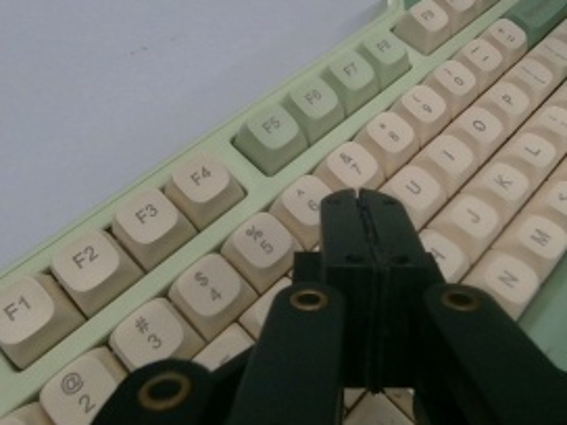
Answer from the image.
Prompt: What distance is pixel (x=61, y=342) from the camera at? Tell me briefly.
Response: I'd estimate 11.9cm.

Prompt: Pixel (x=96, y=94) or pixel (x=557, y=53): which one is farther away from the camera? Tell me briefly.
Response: Pixel (x=96, y=94) is the more distant one.

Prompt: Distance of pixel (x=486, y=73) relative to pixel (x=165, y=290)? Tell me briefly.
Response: Approximately 13.7cm.

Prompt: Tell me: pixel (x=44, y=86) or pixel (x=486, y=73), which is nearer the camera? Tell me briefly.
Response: Pixel (x=486, y=73) is closer to the camera.

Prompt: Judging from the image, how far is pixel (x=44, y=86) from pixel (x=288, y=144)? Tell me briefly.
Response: Close to 13.3cm.

